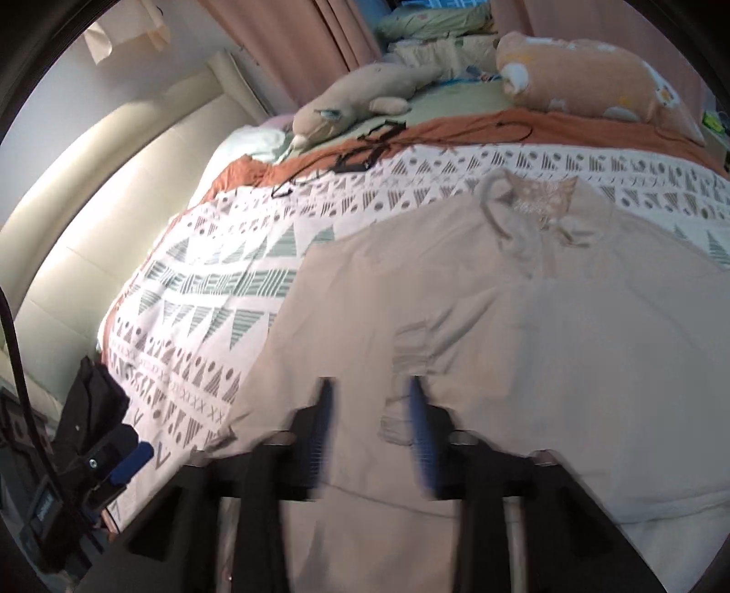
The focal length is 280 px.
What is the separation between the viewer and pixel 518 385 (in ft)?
0.638

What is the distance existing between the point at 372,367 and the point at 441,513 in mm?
145

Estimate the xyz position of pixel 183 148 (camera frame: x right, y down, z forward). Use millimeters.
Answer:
(-772, -693, 822)

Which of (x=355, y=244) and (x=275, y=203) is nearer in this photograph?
(x=355, y=244)

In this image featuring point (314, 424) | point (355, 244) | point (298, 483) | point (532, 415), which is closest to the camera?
point (298, 483)

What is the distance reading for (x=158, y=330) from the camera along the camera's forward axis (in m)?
0.504

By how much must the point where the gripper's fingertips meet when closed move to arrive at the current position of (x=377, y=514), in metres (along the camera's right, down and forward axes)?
(0.005, 0.118, 0.049)

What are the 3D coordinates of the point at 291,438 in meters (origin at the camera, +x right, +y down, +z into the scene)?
(-0.024, 0.038, 0.079)

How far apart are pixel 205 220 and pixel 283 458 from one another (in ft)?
2.523

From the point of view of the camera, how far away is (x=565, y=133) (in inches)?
14.53

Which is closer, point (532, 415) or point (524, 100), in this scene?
point (532, 415)

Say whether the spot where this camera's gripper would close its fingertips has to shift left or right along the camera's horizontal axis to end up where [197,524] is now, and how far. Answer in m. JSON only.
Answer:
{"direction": "left", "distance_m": 0.042}

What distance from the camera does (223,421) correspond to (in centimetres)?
29.5

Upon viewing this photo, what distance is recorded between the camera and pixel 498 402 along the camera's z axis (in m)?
0.193

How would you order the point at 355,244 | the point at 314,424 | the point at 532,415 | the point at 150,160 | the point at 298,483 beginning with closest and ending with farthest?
the point at 298,483
the point at 314,424
the point at 532,415
the point at 355,244
the point at 150,160

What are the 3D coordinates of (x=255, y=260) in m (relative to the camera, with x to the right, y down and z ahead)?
(-0.208, -0.100, 0.479)

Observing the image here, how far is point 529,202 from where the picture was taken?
0.306 meters

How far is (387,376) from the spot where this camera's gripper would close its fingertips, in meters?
0.121

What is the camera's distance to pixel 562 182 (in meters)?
0.304

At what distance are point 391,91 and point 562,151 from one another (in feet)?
2.206

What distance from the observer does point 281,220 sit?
50.7 centimetres

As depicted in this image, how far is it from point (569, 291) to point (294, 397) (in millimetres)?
296

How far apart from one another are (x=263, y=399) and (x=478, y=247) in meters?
0.286

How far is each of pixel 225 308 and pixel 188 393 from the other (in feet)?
0.517

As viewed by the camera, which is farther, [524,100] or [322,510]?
[524,100]

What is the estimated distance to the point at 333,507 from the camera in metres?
0.191

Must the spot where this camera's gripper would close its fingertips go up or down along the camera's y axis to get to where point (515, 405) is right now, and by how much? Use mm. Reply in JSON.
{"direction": "down", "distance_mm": 33}
